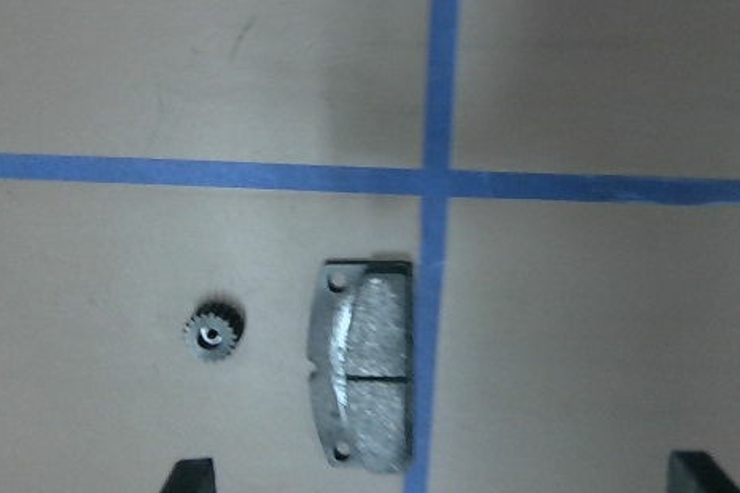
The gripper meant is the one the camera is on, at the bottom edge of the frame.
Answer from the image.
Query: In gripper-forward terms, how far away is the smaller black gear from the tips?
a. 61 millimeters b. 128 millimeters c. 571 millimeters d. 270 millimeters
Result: b
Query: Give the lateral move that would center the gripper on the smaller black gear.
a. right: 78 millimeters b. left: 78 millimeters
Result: b
